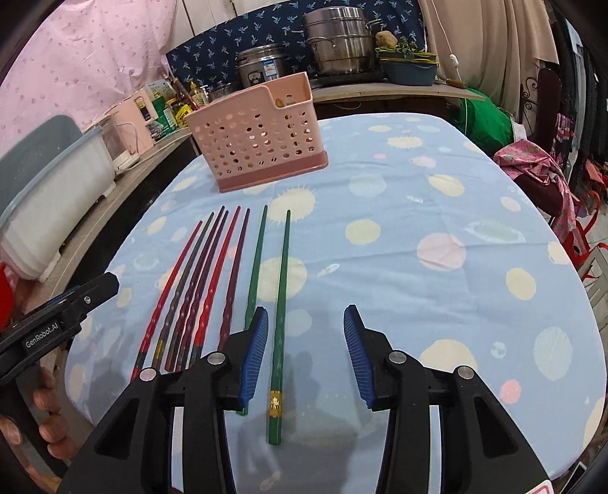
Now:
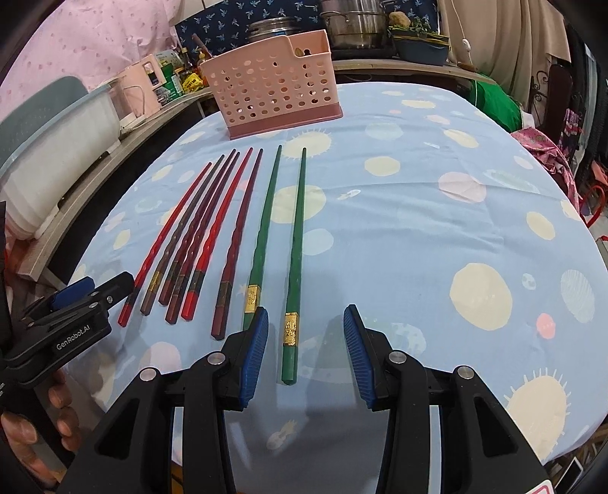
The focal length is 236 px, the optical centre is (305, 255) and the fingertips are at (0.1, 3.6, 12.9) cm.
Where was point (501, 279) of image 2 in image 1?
[469, 353]
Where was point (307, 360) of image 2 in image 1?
[289, 428]
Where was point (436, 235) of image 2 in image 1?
[408, 314]
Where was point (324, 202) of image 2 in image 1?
[305, 279]
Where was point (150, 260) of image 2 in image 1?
[152, 328]
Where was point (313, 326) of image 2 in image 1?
[293, 400]
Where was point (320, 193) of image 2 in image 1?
[301, 268]
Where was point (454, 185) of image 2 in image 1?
[433, 251]
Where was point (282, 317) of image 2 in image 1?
[268, 394]
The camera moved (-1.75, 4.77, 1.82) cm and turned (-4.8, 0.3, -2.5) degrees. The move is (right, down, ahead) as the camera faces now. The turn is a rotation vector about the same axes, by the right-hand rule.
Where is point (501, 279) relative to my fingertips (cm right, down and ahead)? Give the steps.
Match in image 1: (469, 353)
Lens distortion: too large to triangulate
Depth by eye ~ 11.6 cm
Right of the camera ~ 13.1 cm
Down from the camera ~ 1.6 cm
From the fingertips = (right, down, depth) - fingertips = (13.1, 1.6, 11.6) - (0.1, 3.6, 12.9) = (13.0, -2.0, -1.3) cm
Would the fingertips close on that exact spot? no
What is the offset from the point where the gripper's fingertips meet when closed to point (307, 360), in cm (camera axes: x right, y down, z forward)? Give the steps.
Match in image 1: (289, 428)
Lens distortion: too large to triangulate
Depth by eye ~ 11.9 cm
Right of the camera ~ 0.1 cm
Down from the camera ~ 5.7 cm
From the fingertips = (right, down, depth) - fingertips = (0.1, 5.7, 11.9) - (0.1, 3.6, 12.9) = (0.0, 2.1, -1.0) cm
Would the fingertips close on that exact spot? maybe
